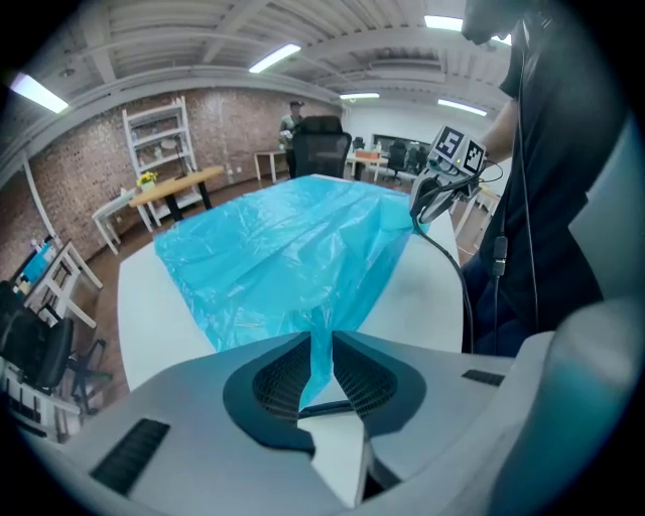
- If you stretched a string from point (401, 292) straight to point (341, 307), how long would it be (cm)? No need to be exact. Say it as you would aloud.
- nine centimetres
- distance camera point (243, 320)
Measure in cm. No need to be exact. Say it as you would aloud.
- sixteen centimetres
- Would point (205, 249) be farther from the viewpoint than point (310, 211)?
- no
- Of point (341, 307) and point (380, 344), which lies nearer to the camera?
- point (380, 344)
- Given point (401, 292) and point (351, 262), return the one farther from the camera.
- point (351, 262)
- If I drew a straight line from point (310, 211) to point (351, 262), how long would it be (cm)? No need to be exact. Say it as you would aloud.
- twenty centimetres
